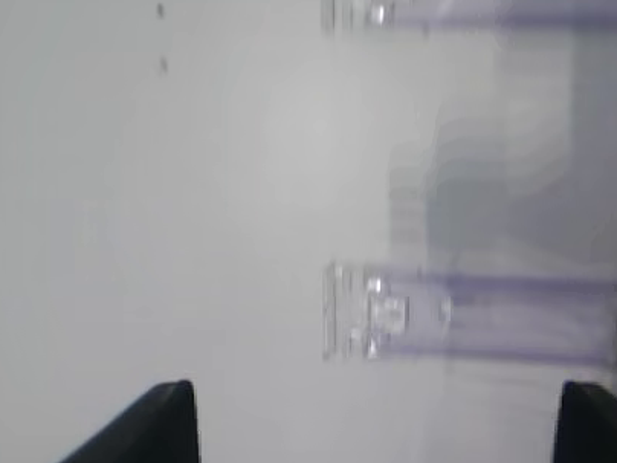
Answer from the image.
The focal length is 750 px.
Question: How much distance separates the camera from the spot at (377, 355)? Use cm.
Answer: 29.5

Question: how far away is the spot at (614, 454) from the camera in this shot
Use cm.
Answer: 9.0

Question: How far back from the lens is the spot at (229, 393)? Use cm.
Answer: 31.2

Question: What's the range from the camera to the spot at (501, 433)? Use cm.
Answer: 29.1

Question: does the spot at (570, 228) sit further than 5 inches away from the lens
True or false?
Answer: true

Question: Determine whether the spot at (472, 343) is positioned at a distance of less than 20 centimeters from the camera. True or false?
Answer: false

